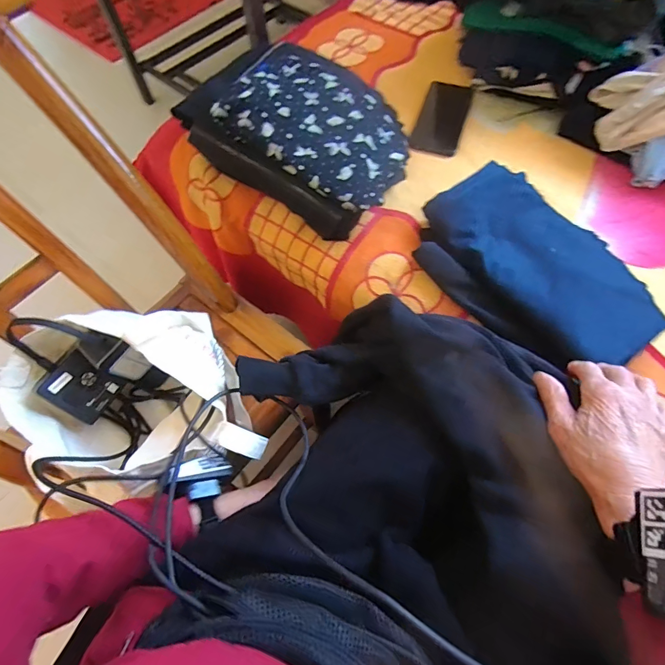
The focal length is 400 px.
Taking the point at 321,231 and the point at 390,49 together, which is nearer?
the point at 321,231

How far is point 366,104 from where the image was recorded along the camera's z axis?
1.882 feet

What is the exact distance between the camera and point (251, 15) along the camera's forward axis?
761mm

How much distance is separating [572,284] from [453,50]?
0.54 metres

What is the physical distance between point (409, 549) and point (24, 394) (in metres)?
0.50

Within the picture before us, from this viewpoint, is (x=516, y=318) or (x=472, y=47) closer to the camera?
(x=516, y=318)

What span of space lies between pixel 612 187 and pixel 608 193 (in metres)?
0.02

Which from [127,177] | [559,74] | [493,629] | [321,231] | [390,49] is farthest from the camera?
[390,49]

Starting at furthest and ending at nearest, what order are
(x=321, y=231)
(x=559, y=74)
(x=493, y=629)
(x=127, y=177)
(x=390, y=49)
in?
(x=390, y=49) → (x=559, y=74) → (x=321, y=231) → (x=127, y=177) → (x=493, y=629)

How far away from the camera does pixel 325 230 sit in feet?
1.79

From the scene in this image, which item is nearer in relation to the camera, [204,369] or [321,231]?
[204,369]

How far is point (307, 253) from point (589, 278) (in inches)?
14.41

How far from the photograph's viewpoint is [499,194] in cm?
54.1

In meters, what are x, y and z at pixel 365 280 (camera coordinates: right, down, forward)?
(0.045, -0.072, 0.561)

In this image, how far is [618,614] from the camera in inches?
10.48

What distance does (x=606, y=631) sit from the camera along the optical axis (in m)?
0.27

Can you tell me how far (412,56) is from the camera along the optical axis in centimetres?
75.9

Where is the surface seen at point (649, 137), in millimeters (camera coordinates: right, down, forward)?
(453, -278, 575)

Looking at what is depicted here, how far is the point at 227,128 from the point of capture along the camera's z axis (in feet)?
1.86

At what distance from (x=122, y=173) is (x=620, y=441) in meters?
0.56

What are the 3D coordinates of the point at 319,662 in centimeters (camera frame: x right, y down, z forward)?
(-0.8, 21.4, 26.1)

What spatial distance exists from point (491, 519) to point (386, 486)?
94 mm

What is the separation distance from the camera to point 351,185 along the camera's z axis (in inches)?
20.86
